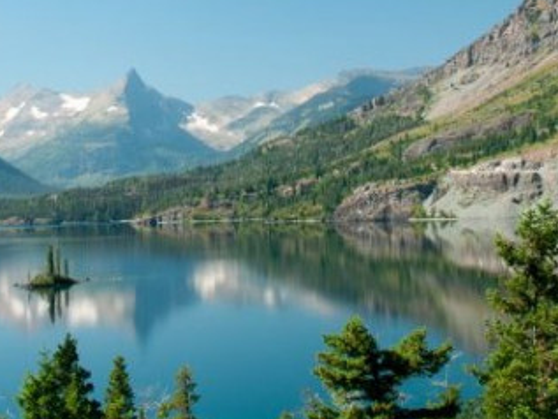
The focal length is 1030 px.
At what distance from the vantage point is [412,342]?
30284 millimetres

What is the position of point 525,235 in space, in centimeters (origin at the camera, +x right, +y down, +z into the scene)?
(674, 71, 3019)

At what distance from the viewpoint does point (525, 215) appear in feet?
105

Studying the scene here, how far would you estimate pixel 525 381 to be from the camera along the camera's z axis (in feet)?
90.0

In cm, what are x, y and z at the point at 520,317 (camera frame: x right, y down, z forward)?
(646, 297, 2965)

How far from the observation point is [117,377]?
1890 inches

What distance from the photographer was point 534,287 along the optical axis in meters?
30.2

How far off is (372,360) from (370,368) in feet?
0.94

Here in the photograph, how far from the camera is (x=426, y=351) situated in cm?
3146

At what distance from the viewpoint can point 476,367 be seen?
1243 inches

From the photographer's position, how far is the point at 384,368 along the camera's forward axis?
29.1 meters

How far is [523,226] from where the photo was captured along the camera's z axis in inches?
1211

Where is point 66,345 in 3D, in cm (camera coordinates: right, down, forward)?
(-945, 603, 4468)
